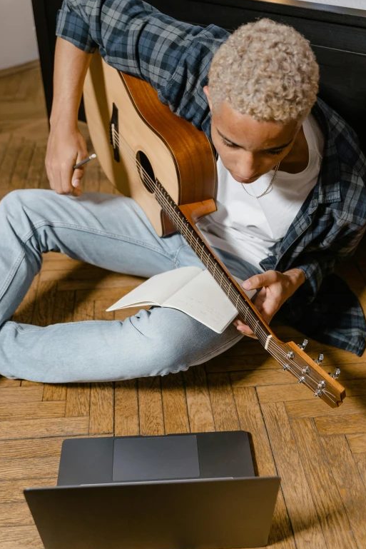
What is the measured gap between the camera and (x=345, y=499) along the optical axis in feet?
3.57

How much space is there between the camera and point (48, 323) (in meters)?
1.41

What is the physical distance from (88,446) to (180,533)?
280 millimetres

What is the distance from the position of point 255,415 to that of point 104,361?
0.37 metres

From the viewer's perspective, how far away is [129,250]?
53.6 inches

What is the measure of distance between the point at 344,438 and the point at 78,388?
0.61 metres

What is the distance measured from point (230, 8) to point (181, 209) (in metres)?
0.60

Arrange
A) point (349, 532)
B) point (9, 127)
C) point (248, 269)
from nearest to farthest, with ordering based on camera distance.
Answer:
1. point (349, 532)
2. point (248, 269)
3. point (9, 127)

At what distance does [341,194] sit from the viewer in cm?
110

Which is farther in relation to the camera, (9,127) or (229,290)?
(9,127)

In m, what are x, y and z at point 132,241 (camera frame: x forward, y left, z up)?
(1.35, 0.13, 0.08)

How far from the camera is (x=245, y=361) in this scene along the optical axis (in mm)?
1339

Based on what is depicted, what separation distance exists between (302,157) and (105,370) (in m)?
0.60

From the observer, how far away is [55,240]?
132 cm

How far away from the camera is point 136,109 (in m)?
1.26

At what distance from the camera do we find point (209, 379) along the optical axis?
4.25 ft

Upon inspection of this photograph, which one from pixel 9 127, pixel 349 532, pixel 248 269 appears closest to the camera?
pixel 349 532

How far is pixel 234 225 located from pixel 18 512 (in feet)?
2.46

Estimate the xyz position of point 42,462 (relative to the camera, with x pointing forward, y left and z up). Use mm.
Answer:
(1122, 293, -391)

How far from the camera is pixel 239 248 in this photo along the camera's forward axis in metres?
1.26

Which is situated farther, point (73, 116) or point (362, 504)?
point (73, 116)

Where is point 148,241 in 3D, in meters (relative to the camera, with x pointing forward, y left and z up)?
(1.36, 0.09, 0.08)

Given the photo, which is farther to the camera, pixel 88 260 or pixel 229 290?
pixel 88 260
